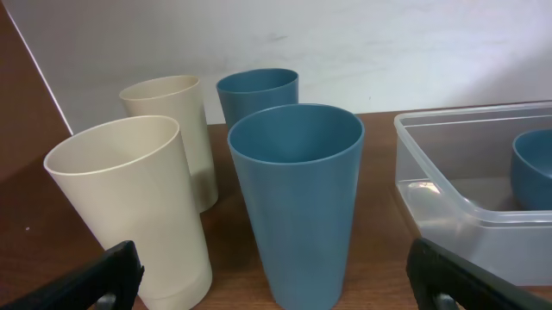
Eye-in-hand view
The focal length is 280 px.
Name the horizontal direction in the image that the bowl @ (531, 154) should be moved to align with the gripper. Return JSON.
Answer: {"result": "left"}
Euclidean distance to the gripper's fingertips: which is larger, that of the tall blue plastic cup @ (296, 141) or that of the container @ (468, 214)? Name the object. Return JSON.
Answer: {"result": "container"}
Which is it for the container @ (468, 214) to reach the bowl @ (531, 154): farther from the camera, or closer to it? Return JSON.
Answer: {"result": "farther"}
